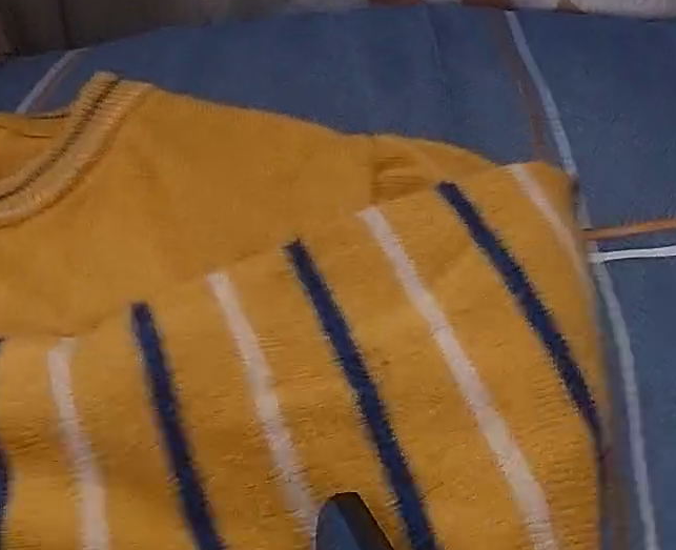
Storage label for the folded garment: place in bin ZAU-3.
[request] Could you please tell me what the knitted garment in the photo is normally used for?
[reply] Wearing to keep warm
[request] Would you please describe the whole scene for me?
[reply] A mustard-yellow knitted garment with dark blue and pale stripes lies on a blue fabric surface. The fabric beneath it has thin white and orange-brown lines running across it. A dark, pointed object, probably part of the gripper, pokes in at the bottom edge.
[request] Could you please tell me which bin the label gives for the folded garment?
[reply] ZAU-3
[request] Please report the distance between the lens and point (184, 129).
[reply] In camera coordinates, point (184, 129) has a depth of 19.8 cm.
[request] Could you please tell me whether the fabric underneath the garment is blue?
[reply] Yes, the fabric underneath the garment is blue.
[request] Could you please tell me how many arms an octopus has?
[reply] An octopus has eight arms.
[request] How far away from the viewer does point (286, 207) sit?
[reply] Relative to the camera, point (286, 207) sits at a depth of 17.9 cm.
